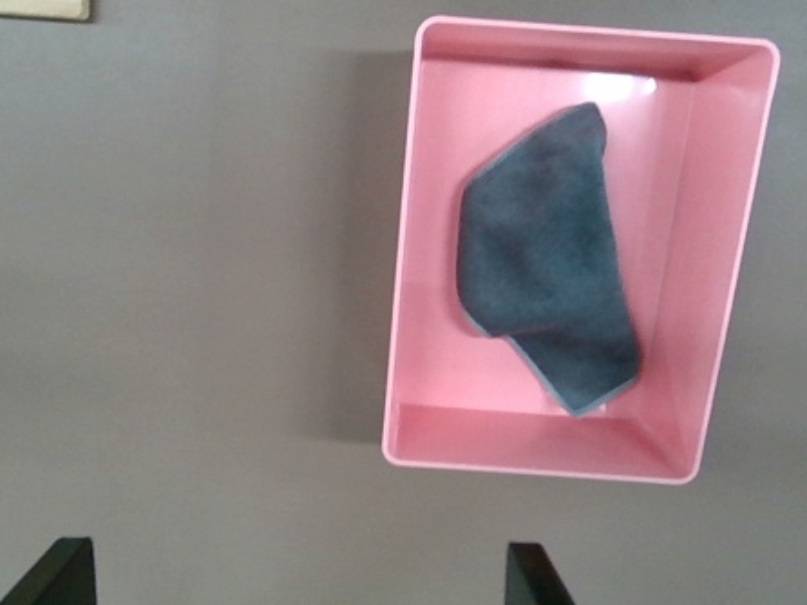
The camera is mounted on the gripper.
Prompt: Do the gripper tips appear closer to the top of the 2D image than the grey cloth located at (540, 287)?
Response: No.

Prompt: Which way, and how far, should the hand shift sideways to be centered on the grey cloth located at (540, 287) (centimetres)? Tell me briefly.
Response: 16.7 centimeters to the right.

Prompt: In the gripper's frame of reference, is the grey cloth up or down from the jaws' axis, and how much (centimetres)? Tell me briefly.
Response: 2.5 centimeters up in the wrist view.

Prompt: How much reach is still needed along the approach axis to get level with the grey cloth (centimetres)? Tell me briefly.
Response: 41.4 centimeters more.

